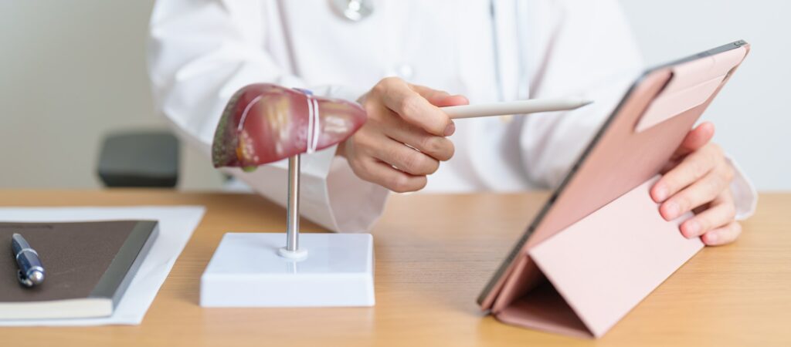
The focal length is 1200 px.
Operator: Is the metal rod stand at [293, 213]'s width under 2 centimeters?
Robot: Yes
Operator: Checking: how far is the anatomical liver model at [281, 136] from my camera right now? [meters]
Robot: 0.811
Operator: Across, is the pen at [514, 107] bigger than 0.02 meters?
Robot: No
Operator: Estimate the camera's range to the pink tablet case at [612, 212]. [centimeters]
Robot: 90.2
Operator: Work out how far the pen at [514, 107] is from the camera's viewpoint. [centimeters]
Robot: 85.3
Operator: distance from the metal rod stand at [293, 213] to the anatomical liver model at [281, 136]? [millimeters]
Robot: 106
